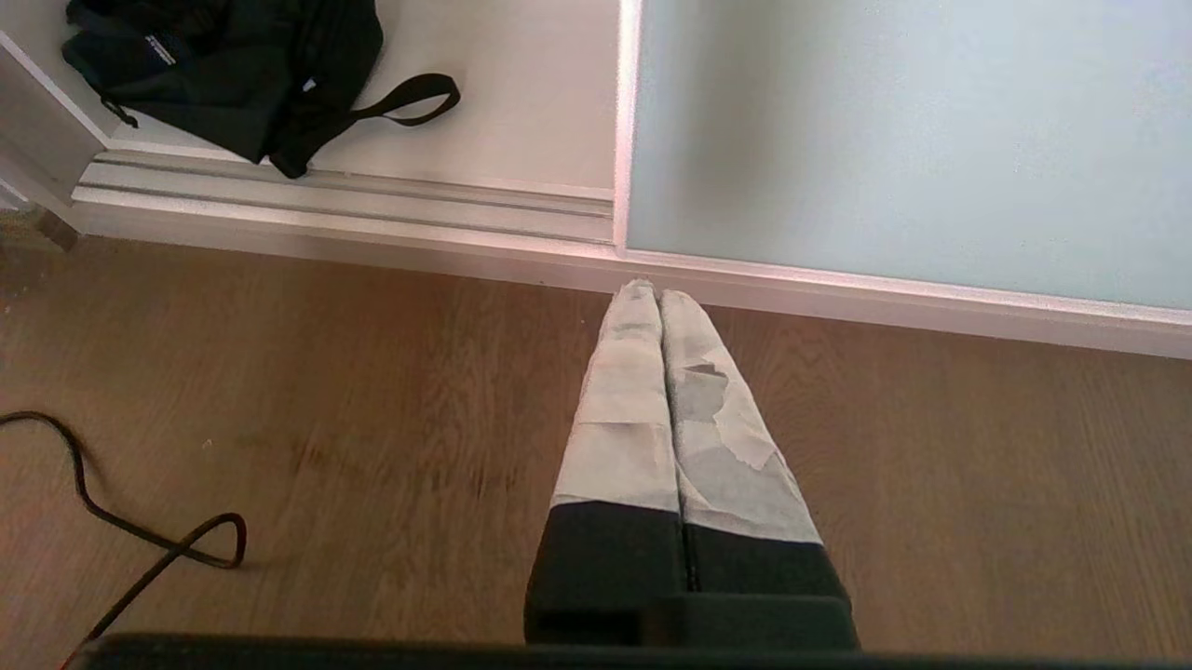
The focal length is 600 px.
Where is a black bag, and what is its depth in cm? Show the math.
Pixel: (246, 71)
Edge pixels: (95, 89), (457, 89)
Apparent size = 457 - 95 = 362 px
Actual size ≈ 43.9 cm
Depth = focal length * actual size / apparent size = 600 * 43.9 / 362 = 72.8 cm
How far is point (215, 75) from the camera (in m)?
0.749
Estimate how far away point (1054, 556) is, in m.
0.654
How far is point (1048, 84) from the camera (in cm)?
45.6
